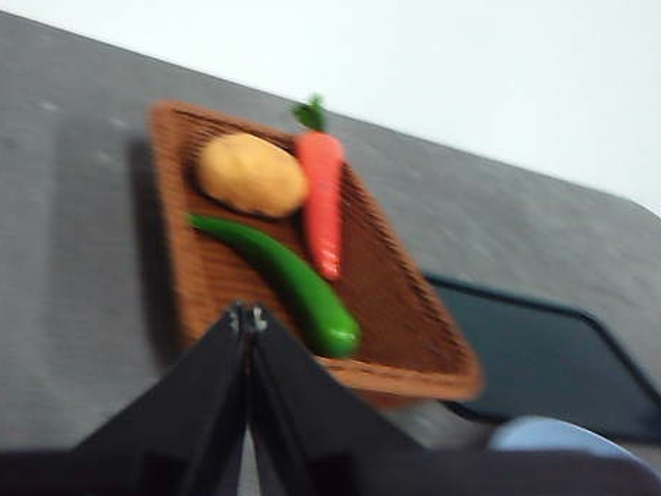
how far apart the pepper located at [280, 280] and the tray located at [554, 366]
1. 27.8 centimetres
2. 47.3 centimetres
1.
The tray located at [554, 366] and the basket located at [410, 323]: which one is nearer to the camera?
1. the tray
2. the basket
2.
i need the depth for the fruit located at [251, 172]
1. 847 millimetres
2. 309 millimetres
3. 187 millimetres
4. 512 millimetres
4.
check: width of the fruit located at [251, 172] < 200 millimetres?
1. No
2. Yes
2.
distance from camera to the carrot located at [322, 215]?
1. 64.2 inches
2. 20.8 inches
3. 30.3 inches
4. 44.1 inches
2.
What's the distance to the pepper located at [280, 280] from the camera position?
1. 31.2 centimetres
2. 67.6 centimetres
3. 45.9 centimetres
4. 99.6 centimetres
3.
